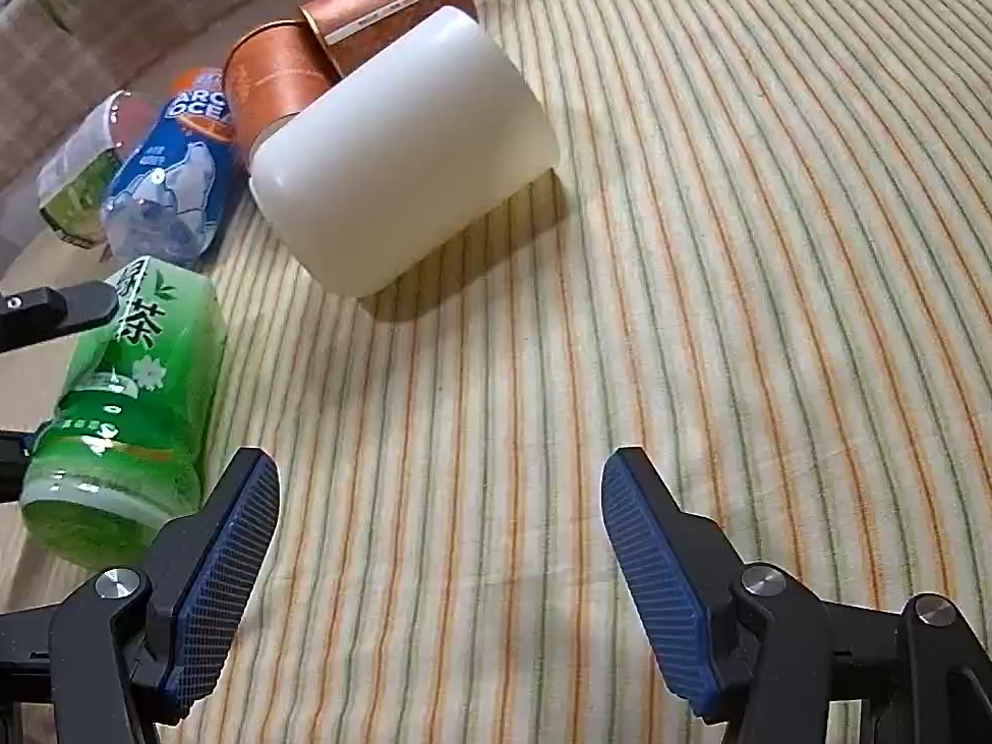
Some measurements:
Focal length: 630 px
> So how long's the white cup at (402, 160)?
Options: 0.051 m | 0.094 m
0.094 m
> For the white cup at (402, 160), is its width over 0.11 m?
Options: Yes | No
No
> Seen from the camera, which is farther off, the white cup at (402, 160) or the worktop at (910, 272)?
Options: the worktop | the white cup
the white cup
> How far is the green tea bottle at (127, 414) from me, looking through this camera?
Options: 0.191 m | 0.329 m | 0.110 m | 0.064 m
0.191 m
> Based on this photo, what's the distance between the white cup at (402, 160) and the green tea bottle at (127, 414)?
Options: 0.252 m | 0.062 m | 0.125 m | 0.508 m
0.125 m
